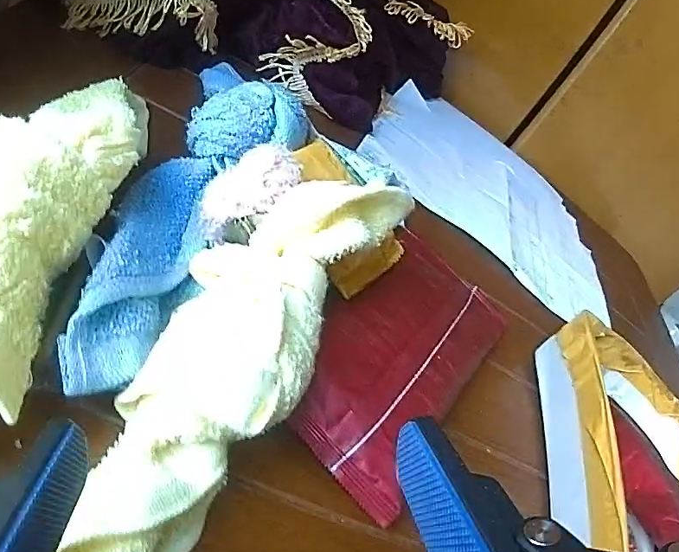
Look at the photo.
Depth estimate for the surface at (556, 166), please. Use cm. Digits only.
68.0

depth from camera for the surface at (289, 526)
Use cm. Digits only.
16.7

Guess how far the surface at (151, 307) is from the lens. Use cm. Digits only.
16.8

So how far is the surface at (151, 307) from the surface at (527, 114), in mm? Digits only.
620

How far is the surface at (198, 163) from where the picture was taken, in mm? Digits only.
240

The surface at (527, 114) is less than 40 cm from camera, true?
no

